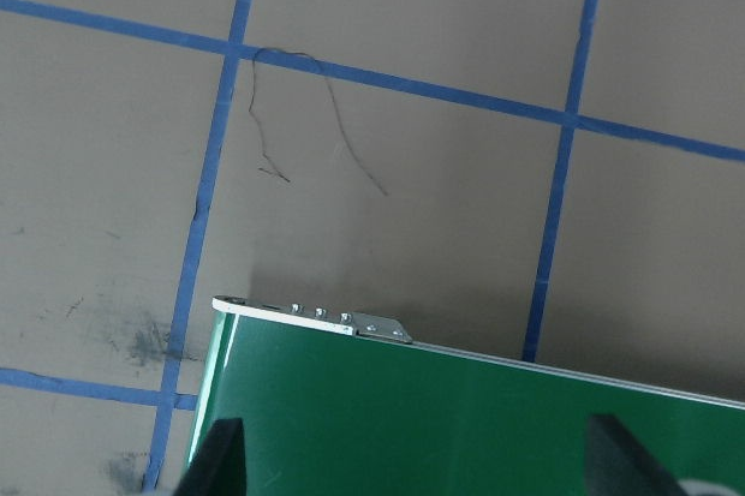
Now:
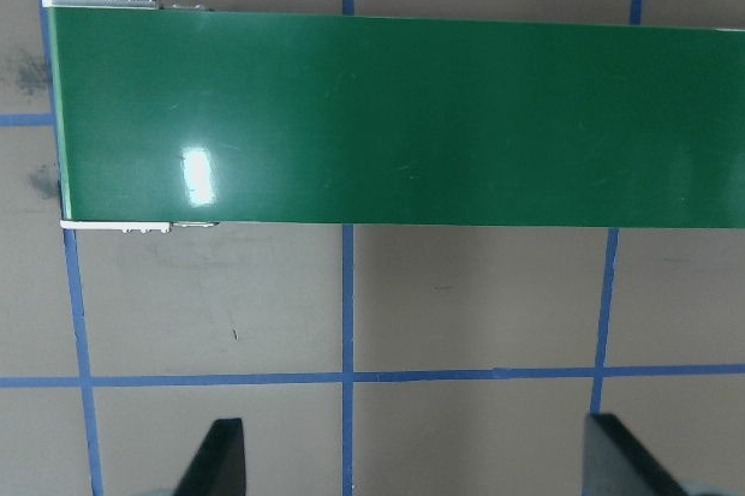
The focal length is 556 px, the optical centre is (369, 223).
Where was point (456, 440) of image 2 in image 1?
out of view
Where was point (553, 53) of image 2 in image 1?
out of view
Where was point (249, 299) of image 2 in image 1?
out of view
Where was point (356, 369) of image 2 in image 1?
out of view
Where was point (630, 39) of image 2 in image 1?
out of view
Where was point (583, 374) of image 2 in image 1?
out of view
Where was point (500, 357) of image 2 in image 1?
out of view
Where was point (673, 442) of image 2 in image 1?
out of view
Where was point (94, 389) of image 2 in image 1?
out of view
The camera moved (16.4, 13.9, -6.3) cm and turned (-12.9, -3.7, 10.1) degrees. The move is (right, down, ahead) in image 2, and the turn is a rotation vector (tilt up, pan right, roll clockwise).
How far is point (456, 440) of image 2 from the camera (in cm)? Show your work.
Match in image 1: out of view, so can't triangulate
Estimated depth ≈ 54.2 cm
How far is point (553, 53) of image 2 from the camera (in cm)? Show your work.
Match in image 1: out of view, so can't triangulate
Estimated depth ≈ 40.7 cm
